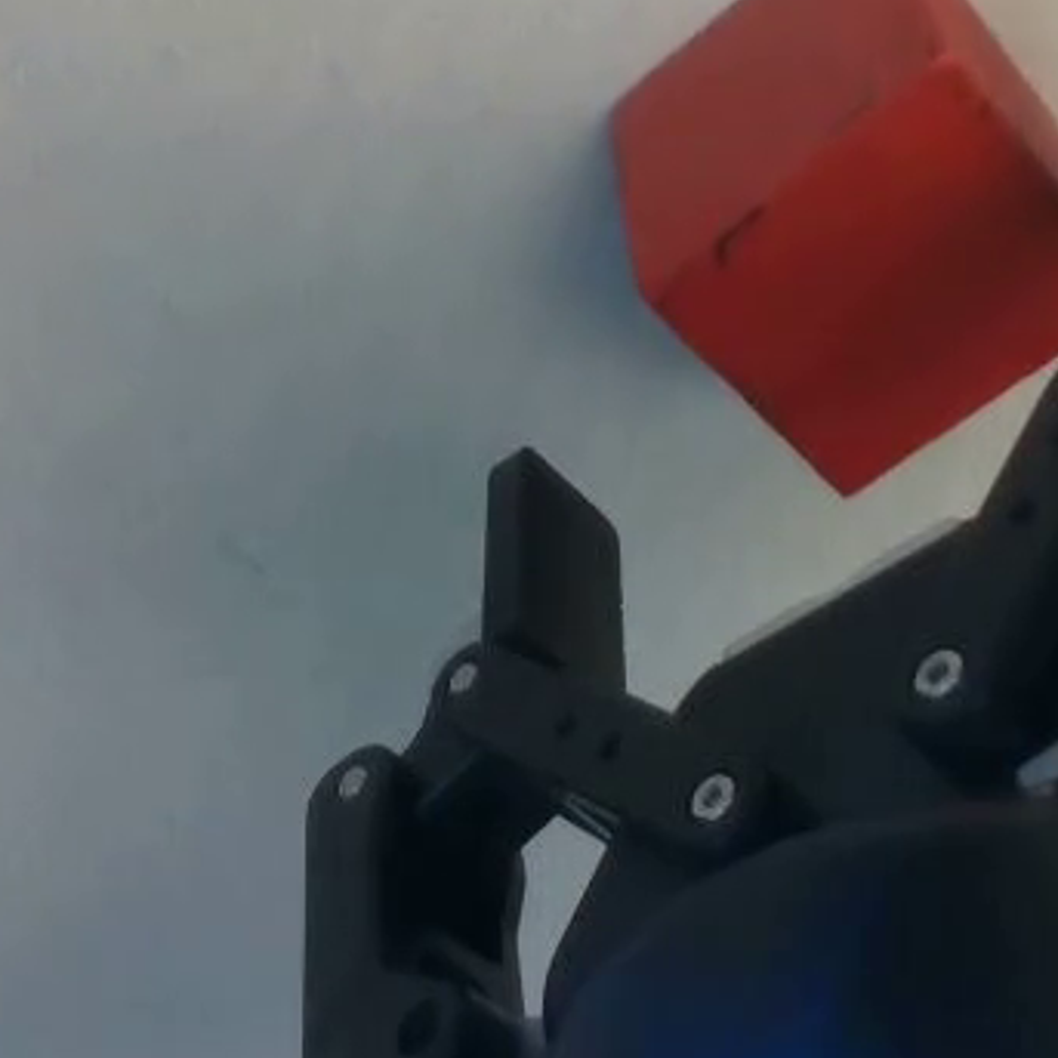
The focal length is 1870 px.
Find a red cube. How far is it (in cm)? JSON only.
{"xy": [874, 235], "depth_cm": 23.8}
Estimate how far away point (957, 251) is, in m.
0.240
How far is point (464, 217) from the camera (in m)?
0.290
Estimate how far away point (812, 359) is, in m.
0.250
